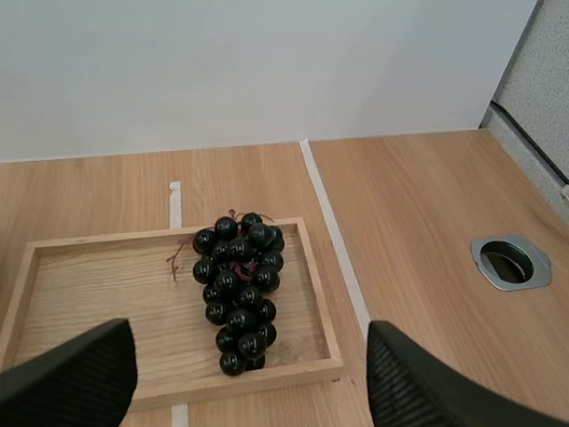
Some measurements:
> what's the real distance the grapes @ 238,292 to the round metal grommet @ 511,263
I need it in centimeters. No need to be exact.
29 centimeters
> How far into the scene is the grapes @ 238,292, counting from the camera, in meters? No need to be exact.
0.33 meters
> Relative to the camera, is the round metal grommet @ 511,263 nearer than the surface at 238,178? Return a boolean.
true
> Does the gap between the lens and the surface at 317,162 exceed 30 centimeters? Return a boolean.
true
